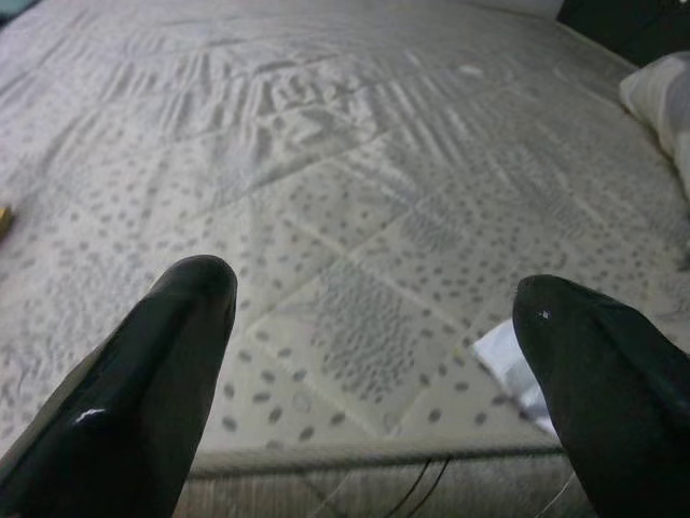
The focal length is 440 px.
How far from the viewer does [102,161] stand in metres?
0.342

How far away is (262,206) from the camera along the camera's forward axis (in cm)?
33.9

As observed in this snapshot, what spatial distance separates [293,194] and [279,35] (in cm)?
43.1

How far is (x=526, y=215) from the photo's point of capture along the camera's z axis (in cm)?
41.5

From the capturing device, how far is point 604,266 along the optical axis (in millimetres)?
377

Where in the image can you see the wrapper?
[513,362]

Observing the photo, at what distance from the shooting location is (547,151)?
548 millimetres

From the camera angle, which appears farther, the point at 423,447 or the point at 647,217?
the point at 647,217

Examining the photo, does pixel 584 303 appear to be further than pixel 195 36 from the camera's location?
No

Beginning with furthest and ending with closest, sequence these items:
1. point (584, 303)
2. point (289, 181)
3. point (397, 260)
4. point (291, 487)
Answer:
1. point (289, 181)
2. point (397, 260)
3. point (291, 487)
4. point (584, 303)

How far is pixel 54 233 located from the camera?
27.7 centimetres

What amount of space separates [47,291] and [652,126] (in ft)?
2.751

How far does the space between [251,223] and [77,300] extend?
0.121m

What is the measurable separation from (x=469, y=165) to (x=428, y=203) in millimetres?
108

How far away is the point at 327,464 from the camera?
0.206 metres

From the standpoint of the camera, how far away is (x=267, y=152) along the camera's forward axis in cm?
40.1

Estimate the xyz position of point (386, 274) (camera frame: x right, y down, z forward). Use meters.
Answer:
(0.026, 0.010, 0.309)

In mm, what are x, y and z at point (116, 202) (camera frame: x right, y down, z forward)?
(-164, -41, 310)
